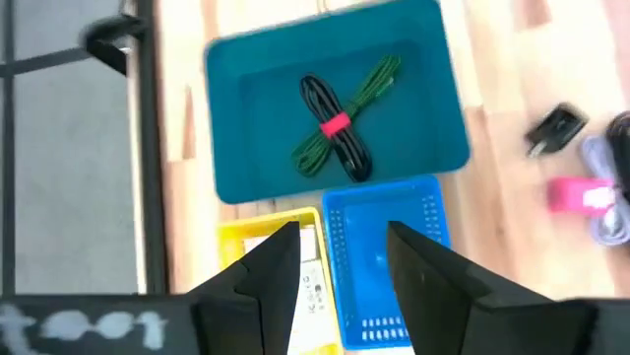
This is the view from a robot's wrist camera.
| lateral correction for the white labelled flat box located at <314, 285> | Left |
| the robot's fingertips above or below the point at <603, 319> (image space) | Above |
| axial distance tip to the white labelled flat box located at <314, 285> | 17.5 centimeters |
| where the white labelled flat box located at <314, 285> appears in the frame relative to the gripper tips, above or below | Below |
